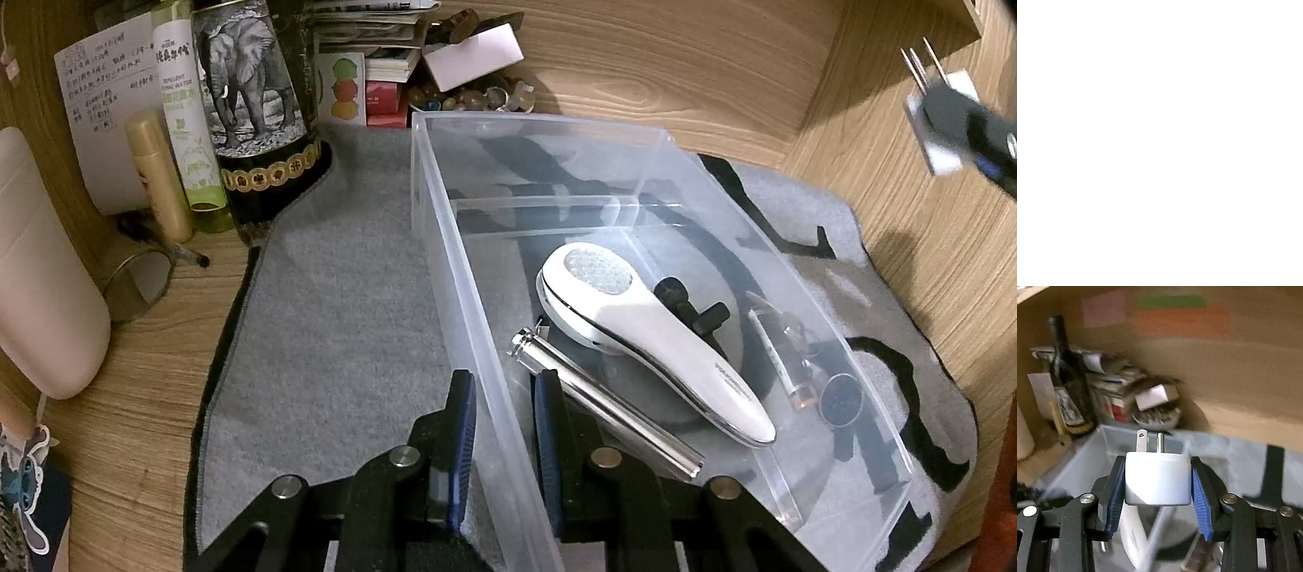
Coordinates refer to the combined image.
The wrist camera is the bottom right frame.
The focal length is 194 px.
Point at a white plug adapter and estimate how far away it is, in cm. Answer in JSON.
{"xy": [1158, 479], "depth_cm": 9.4}
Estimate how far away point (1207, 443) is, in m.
0.39
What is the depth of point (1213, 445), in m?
0.38
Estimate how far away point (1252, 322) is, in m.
0.30
